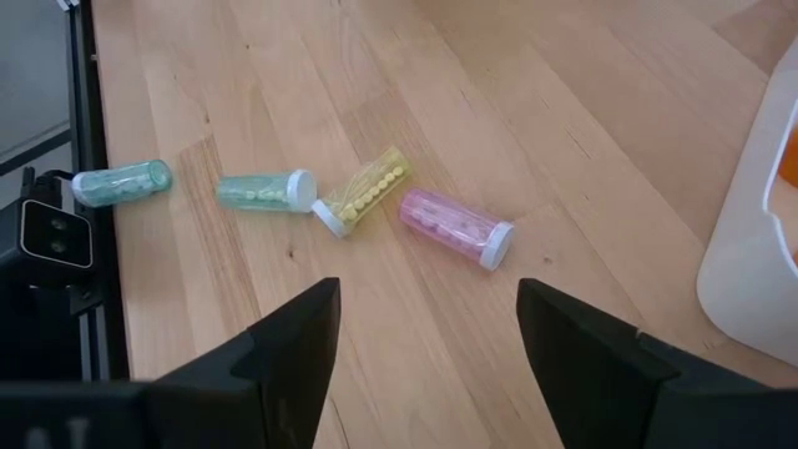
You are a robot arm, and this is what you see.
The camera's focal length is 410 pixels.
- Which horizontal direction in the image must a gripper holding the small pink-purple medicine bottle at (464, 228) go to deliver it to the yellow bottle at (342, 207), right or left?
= left
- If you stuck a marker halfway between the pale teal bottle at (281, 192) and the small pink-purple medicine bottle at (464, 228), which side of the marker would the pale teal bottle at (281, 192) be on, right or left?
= left
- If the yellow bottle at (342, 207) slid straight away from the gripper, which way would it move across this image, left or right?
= left
